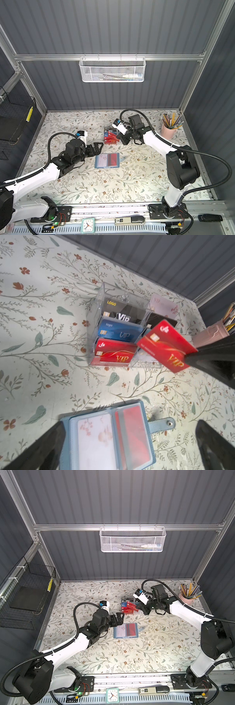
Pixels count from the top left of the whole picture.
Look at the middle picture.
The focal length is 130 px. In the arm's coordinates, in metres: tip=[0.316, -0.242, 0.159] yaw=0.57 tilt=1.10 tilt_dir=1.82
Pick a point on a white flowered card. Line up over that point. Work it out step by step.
White flowered card: pixel (96, 438)
Where the gripper would land: (79, 433)
Offset right in the image ≈ 0.027 m
Offset up in the image ≈ -0.006 m
Image right, in the arm's axes = (cos(yaw), sin(yaw)) = (cos(0.57), sin(0.57)) = (0.842, 0.540)
Image up, in the arm's axes = (-sin(yaw), cos(yaw)) = (-0.540, 0.842)
Move = offset right · image right + offset up · image up = 0.027 · (0.842, 0.540) + (-0.006) · (-0.540, 0.842) = (0.026, 0.010) m
Target = tip + move = (0.316, -0.242) + (0.026, 0.010) = (0.342, -0.232) m
Distance to move = √(0.026² + 0.010²) = 0.028 m
Lined up before moving (within 0.02 m)? 0.028 ≥ 0.02, so no
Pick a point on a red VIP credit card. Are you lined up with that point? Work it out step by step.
Red VIP credit card: pixel (165, 345)
Where the gripper would land: (79, 433)
Offset right in the image ≈ 0.066 m
Offset up in the image ≈ 0.096 m
Image right, in the arm's axes = (cos(yaw), sin(yaw)) = (cos(0.57), sin(0.57)) = (0.842, 0.540)
Image up, in the arm's axes = (-sin(yaw), cos(yaw)) = (-0.540, 0.842)
Move = offset right · image right + offset up · image up = 0.066 · (0.842, 0.540) + 0.096 · (-0.540, 0.842) = (0.004, 0.116) m
Target = tip + move = (0.316, -0.242) + (0.004, 0.116) = (0.320, -0.126) m
Distance to move = √(0.004² + 0.116²) = 0.116 m
Lined up (within 0.02 m)? 0.116 ≥ 0.02, so no
